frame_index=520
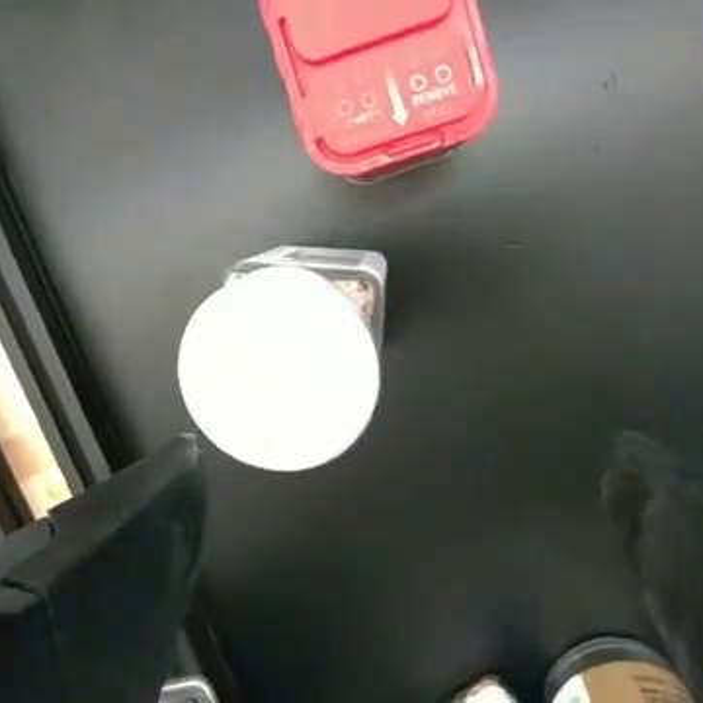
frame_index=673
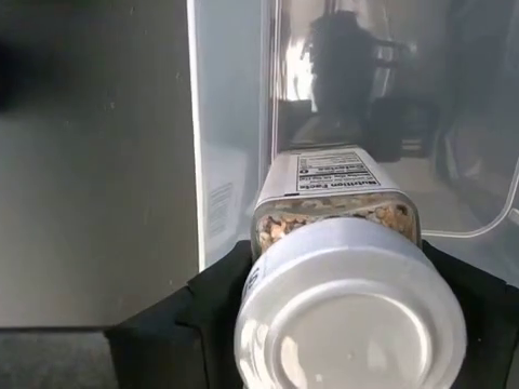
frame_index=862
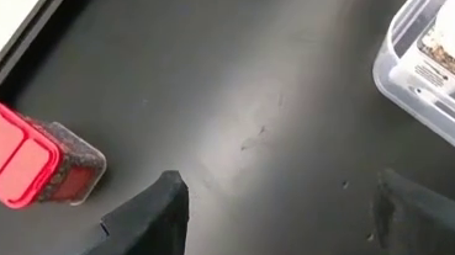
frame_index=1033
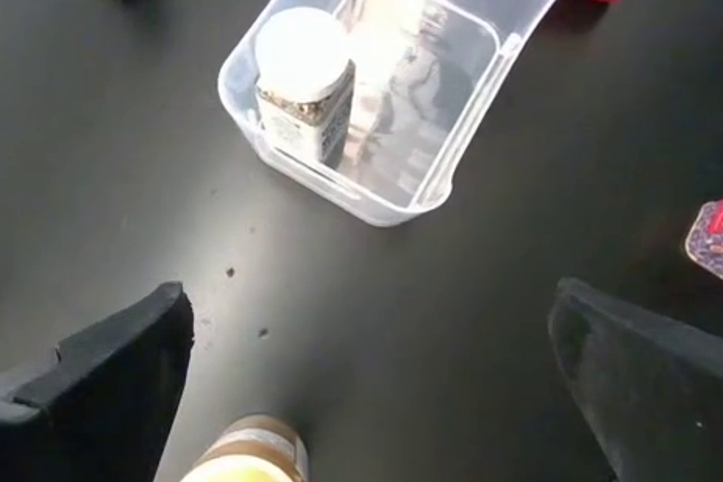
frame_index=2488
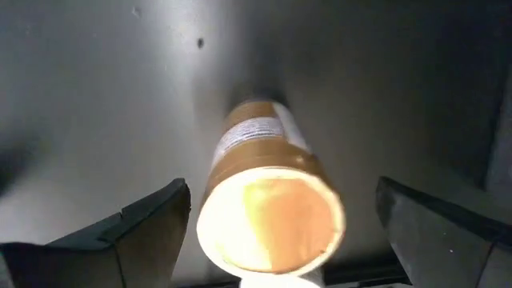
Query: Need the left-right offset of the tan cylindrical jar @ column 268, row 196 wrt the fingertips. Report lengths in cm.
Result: left by 0.6 cm
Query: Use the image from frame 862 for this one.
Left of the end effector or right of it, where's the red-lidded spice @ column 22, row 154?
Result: left
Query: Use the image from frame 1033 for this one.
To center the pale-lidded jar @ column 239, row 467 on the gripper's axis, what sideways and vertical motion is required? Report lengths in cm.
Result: left by 4.5 cm, down by 11.2 cm
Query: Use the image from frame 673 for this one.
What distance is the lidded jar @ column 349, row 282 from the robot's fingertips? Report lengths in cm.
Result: about 4.8 cm
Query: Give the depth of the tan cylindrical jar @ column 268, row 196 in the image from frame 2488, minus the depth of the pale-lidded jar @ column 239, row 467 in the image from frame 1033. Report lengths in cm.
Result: -10.6 cm
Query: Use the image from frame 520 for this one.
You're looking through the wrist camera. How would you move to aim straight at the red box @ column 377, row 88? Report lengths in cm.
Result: left by 0.3 cm, up by 6.5 cm
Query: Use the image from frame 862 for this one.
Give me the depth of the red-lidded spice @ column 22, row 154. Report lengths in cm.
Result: about 26.7 cm
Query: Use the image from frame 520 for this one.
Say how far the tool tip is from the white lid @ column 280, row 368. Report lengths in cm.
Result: about 4.4 cm
